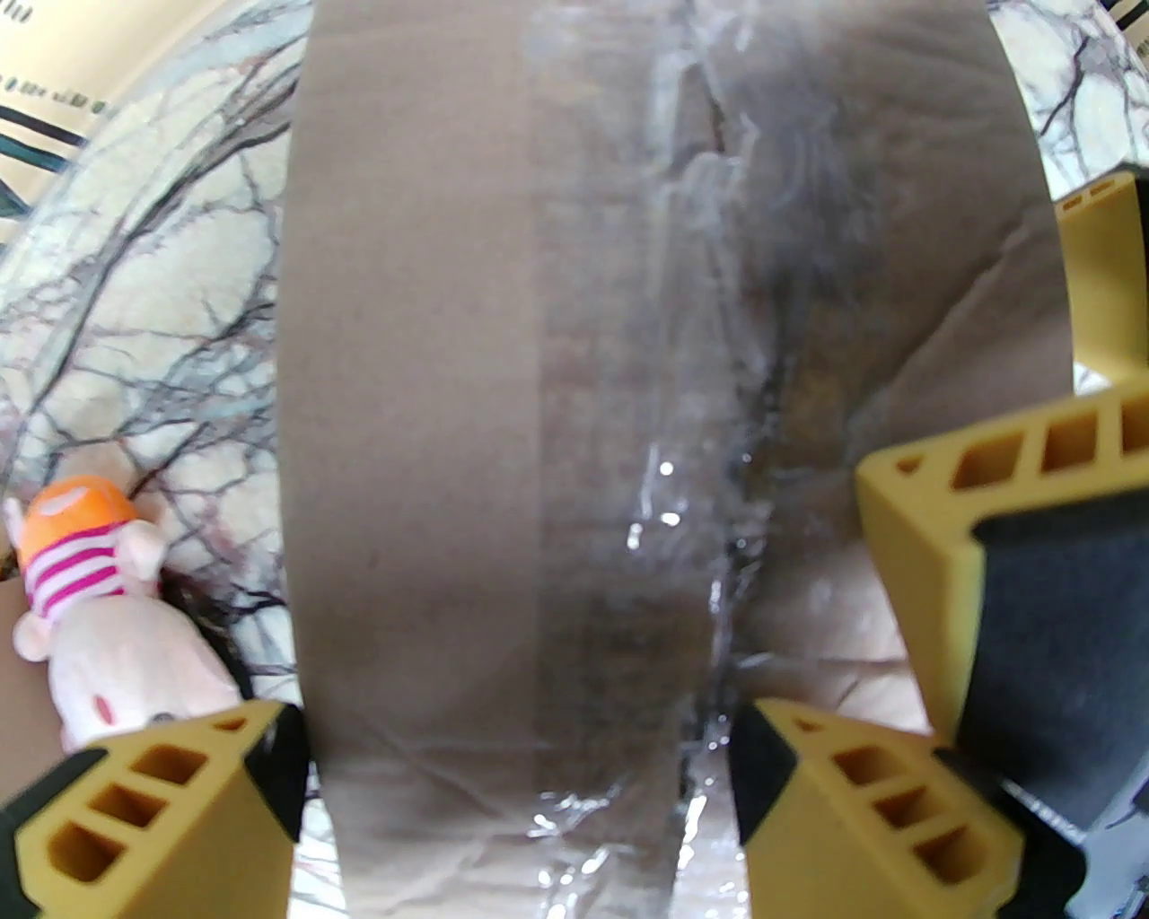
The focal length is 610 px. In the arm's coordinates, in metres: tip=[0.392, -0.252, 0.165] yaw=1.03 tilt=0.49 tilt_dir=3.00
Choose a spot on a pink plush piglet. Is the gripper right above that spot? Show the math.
Pink plush piglet: at (108, 619)
Where the gripper would land: (490, 717)
Offset right in the image ≈ -0.194 m
Offset up in the image ≈ -0.038 m, after correcting for the viewing angle (in raw pixels, the point is above the landing spot)
Image right, in the arm's axes = (cos(yaw), sin(yaw)) = (cos(1.03), sin(1.03)) = (0.515, 0.857)
Image up, in the arm's axes = (-sin(yaw), cos(yaw)) = (-0.857, 0.515)
Move = offset right · image right + offset up · image up = -0.194 · (0.515, 0.857) + (-0.038) · (-0.857, 0.515) = (-0.067, -0.186) m
Goal = tip + move = (0.392, -0.252) + (-0.067, -0.186) = (0.325, -0.438) m
Distance to move = √((-0.067)² + (-0.186)²) = 0.198 m
Lined up (within 0.02 m)? 0.198 ≥ 0.02, so no
